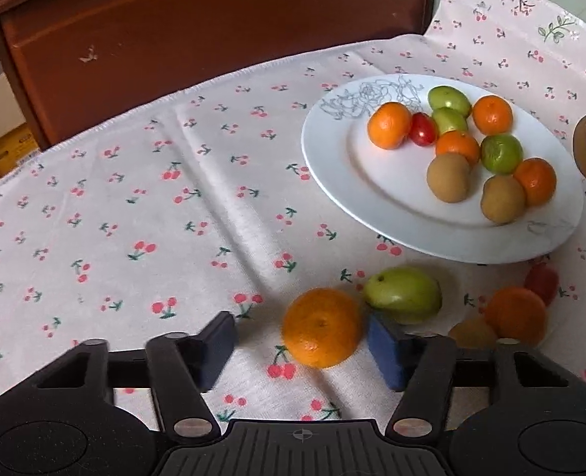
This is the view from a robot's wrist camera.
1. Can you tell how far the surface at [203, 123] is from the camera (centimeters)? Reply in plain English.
The surface at [203, 123] is at a depth of 28.2 cm.
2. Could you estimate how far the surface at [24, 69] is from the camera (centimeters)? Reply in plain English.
In this image, the depth of the surface at [24, 69] is roughly 22.1 cm.
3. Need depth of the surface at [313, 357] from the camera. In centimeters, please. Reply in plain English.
The estimated depth of the surface at [313, 357] from the camera is 14.9 cm.
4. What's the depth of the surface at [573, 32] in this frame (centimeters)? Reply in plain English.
The distance between the lens and the surface at [573, 32] is 23.7 cm.
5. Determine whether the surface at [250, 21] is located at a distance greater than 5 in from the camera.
Yes.
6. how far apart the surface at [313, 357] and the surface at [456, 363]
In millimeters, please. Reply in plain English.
From the surface at [313, 357] to the surface at [456, 363] it is 73 mm.
